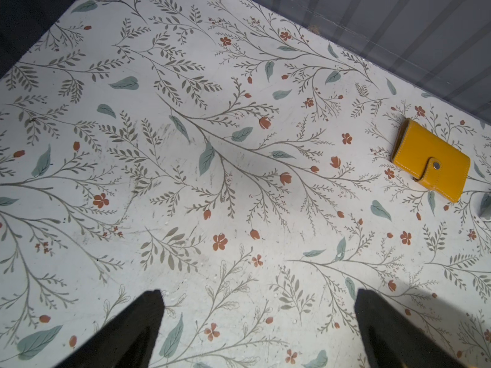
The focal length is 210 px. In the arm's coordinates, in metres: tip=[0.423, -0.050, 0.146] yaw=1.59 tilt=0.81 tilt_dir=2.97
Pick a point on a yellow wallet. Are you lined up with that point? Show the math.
Yellow wallet: pixel (423, 155)
Spot straight below the gripper: (231, 276)
Gap right in the image ~ 0.256 m
Gap up in the image ~ 0.141 m
Image right, in the arm's axes = (cos(yaw), sin(yaw)) = (cos(1.59), sin(1.59)) = (-0.019, 1.000)
Image up, in the arm's axes = (-sin(yaw), cos(yaw)) = (-1.000, -0.019)
Move = gap right * image right + gap up * image up = 0.256 * (-0.019, 1.000) + 0.141 * (-1.000, -0.019) = (-0.146, 0.253) m
Goal = tip + move = (0.423, -0.050) + (-0.146, 0.253) = (0.277, 0.203) m
Distance to move = sqrt((-0.146)**2 + 0.253**2) = 0.292 m
Lined up (within 0.02 m)? 0.292 >= 0.02, so no
